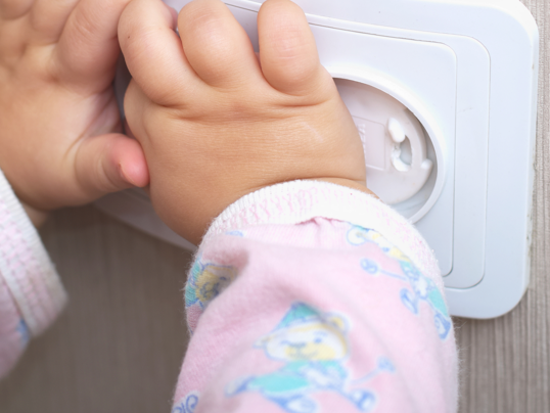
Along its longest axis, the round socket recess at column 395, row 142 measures 4.1 cm.
